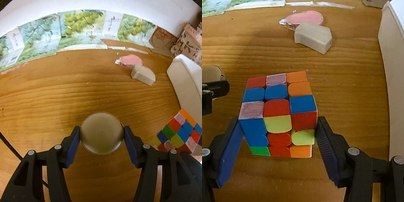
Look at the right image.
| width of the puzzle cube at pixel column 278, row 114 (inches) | 2.1 |
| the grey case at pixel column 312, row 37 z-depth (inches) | 9.5 |
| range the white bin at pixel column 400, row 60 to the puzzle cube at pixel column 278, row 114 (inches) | 6.4 |
